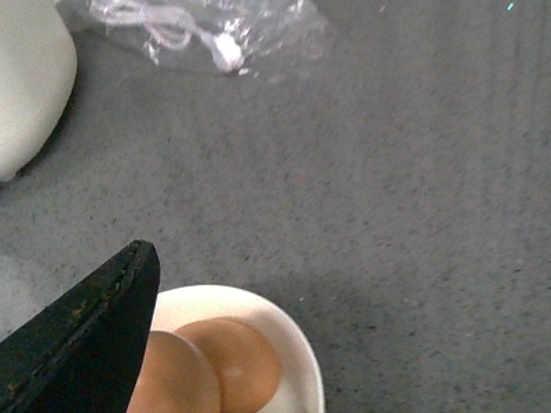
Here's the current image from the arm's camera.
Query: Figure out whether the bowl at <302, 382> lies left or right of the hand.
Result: left
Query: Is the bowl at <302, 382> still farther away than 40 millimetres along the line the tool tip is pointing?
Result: yes
